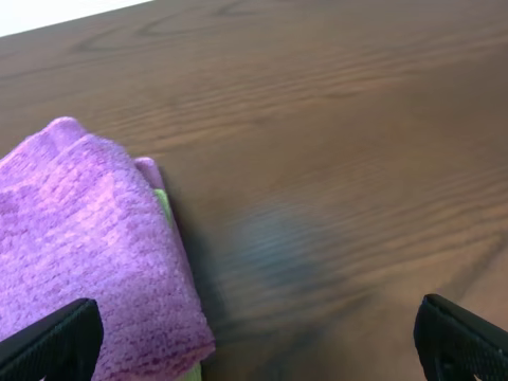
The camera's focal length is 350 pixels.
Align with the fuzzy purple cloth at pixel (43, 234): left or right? Left
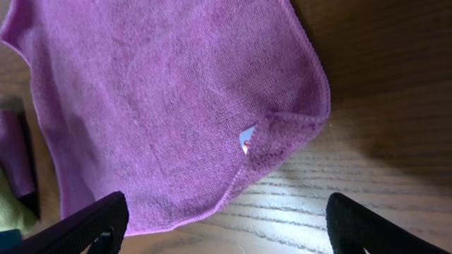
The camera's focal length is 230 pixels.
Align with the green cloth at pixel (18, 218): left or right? Left
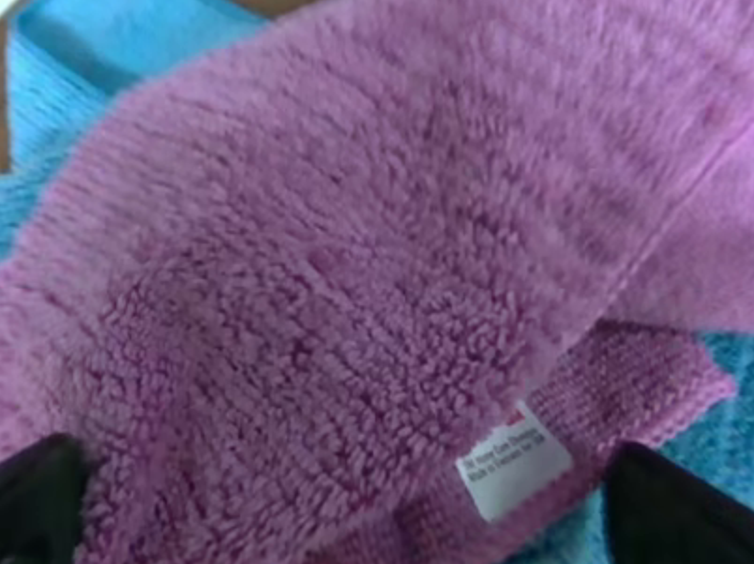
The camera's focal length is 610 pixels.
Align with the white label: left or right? Right
